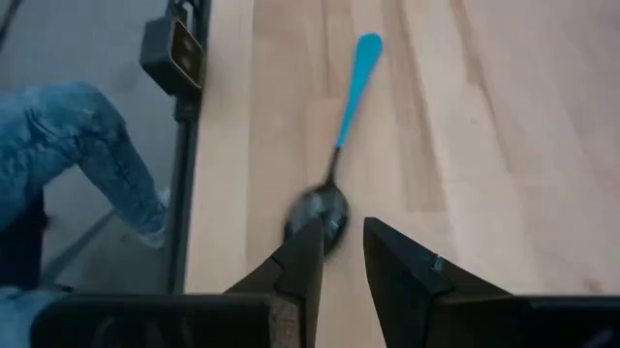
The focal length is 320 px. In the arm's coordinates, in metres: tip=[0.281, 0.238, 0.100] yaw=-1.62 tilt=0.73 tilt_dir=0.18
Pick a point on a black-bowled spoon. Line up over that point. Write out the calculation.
Black-bowled spoon: at (322, 202)
Spot straight below the gripper: (360, 256)
Offset right in the picture ≈ -0.022 m
Offset up in the picture ≈ 0.033 m
Picture right, in the arm's axes = (cos(yaw), sin(yaw)) = (cos(-1.62), sin(-1.62)) = (-0.049, -0.999)
Picture up, in the arm's axes = (-sin(yaw), cos(yaw)) = (0.999, -0.049)
Move = offset right × picture right + offset up × picture up = -0.022 × (-0.049, -0.999) + 0.033 × (0.999, -0.049) = (0.034, 0.020) m
New position = tip + move = (0.281, 0.238) + (0.034, 0.020) = (0.315, 0.258) m
Length of the move = √(0.034² + 0.020²) = 0.039 m
Lined up before moving (within 0.02 m)? 0.039 ≥ 0.02, so no
